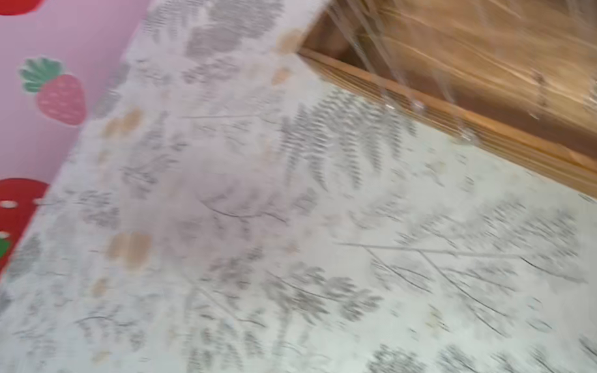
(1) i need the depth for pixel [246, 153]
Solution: Somewhere near 439 mm.
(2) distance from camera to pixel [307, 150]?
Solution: Roughly 387 mm from the viewpoint.
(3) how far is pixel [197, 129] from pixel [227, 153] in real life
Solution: About 67 mm apart.
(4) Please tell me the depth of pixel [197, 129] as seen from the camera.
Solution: I'd say 510 mm.
